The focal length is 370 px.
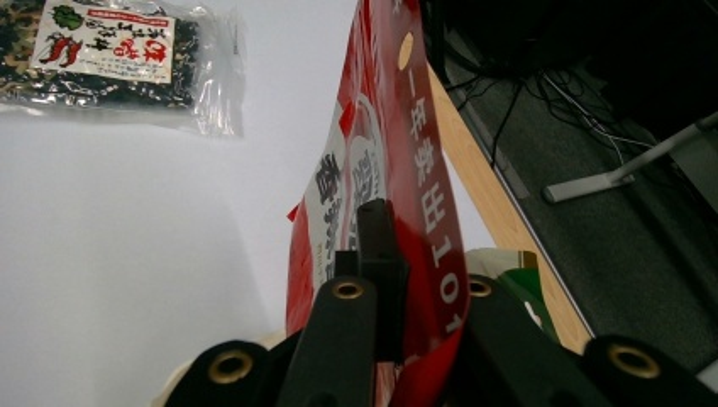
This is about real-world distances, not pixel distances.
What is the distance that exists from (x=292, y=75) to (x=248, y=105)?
0.08 m

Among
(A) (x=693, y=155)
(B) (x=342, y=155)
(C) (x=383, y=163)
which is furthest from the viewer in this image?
(A) (x=693, y=155)

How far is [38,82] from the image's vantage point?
352 millimetres

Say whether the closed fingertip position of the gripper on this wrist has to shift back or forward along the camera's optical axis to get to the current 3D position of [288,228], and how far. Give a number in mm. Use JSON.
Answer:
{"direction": "forward", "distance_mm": 266}

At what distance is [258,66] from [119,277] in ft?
0.94

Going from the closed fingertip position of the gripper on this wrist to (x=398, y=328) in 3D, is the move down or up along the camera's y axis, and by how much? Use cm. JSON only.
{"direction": "down", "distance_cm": 2.1}

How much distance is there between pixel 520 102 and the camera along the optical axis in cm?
168.9

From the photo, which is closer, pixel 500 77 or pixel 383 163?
pixel 383 163

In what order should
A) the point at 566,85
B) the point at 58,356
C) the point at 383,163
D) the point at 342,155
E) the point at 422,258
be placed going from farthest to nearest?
the point at 566,85
the point at 58,356
the point at 342,155
the point at 383,163
the point at 422,258

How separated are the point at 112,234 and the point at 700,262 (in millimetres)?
2090

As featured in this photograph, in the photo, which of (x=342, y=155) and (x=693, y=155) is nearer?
(x=342, y=155)

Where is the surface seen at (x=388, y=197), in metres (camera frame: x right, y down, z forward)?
(0.008, -0.002, 0.097)

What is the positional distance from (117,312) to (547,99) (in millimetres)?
1923

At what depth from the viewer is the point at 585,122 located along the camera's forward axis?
1.76 m

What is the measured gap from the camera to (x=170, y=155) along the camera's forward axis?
377 millimetres

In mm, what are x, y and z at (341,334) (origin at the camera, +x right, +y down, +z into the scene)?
(-3, 22, 61)

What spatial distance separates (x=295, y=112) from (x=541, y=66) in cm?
173.3

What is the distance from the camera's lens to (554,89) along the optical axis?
1.81 metres

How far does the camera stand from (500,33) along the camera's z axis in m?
1.60

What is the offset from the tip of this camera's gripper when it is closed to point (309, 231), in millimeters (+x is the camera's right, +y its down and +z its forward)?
(-38, 10, 105)

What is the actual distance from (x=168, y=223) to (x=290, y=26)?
0.32m

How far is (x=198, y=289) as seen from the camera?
1.078 feet

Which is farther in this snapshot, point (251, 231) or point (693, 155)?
point (693, 155)

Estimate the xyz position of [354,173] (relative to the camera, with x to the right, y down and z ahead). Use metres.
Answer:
(-0.002, -0.012, 0.153)

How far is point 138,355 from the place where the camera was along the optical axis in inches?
11.58

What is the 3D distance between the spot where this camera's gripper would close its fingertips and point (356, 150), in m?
0.05

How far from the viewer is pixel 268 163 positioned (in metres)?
0.40
